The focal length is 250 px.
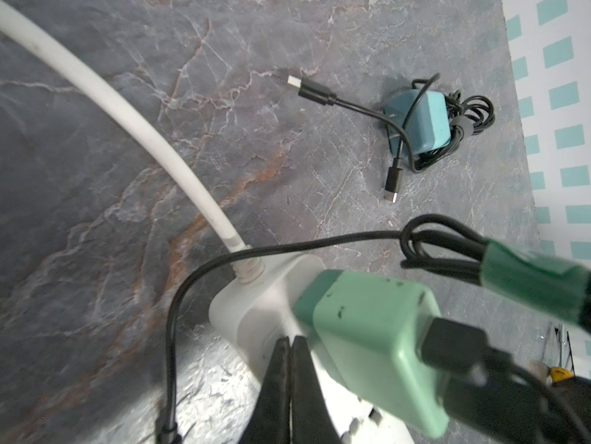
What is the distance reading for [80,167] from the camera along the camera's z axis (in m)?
0.086

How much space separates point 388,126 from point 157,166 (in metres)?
0.161

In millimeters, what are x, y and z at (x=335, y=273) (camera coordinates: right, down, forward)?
(16, 19, 101)

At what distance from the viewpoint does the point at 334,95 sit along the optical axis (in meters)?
0.152

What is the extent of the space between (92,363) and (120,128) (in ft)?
0.267

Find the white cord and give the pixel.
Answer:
(129, 121)

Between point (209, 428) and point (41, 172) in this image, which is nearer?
point (41, 172)

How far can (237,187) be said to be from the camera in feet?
0.395

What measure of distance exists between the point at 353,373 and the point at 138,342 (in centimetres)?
8.1

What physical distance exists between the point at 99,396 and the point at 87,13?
13.1 centimetres

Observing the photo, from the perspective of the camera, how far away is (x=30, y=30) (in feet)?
0.249

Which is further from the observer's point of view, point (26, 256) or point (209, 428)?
point (209, 428)

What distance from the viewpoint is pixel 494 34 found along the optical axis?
0.332m

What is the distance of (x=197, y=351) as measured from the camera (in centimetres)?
10.8

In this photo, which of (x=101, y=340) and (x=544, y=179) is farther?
(x=544, y=179)

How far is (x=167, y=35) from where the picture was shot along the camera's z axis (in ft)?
0.340

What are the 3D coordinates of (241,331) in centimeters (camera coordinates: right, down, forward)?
(-2.0, 3.7, 8.9)

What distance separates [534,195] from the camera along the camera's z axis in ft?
1.437
